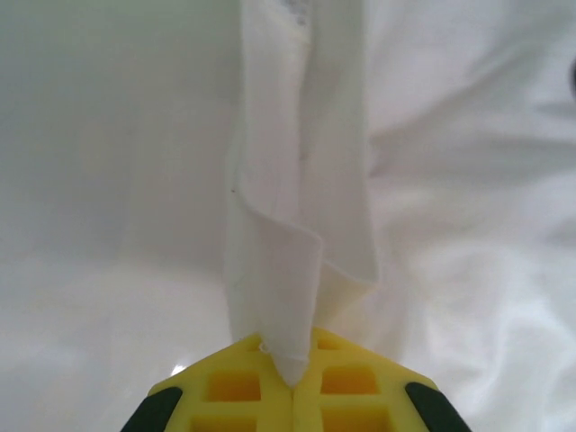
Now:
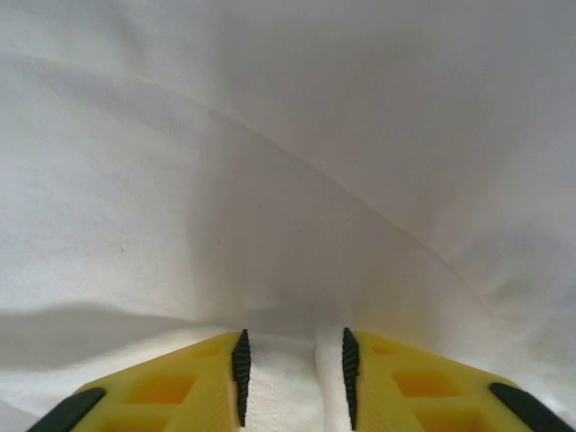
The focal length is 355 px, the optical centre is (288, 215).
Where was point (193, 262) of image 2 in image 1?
out of view
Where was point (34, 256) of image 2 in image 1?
out of view
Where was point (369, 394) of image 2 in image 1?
on the gripper
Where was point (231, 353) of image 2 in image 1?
on the gripper
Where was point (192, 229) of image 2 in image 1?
out of view
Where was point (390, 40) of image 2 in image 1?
out of view
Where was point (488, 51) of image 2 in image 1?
out of view
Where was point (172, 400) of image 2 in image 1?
on the gripper
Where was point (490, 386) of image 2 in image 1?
on the gripper
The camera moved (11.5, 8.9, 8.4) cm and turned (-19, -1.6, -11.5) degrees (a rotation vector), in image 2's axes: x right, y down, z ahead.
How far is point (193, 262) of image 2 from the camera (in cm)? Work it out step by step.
Match in image 1: out of view, so can't triangulate
Depth by eye ~ 9.5 cm
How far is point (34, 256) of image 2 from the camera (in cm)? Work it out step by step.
Match in image 1: out of view, so can't triangulate
Depth by eye ~ 9.9 cm
